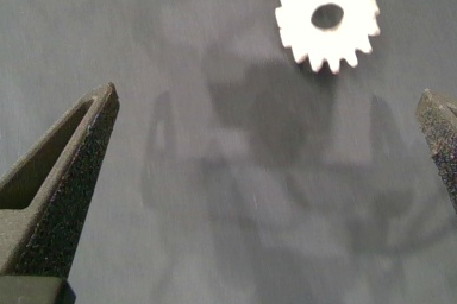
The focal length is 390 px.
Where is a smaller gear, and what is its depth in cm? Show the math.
Position in the image: (326, 13)
Opposite edges: (280, 31), (375, 0)
Apparent size = sqrt((375 - 280)^2 + (31 - 0)^2) = 100 px
Actual size ≈ 4.2 cm
Distance from the camera = focal length * actual size / apparent size = 390 * 4.2 / 100 = 16.4 cm
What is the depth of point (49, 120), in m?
0.20
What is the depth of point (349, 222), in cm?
19.5
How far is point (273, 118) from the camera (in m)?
0.19
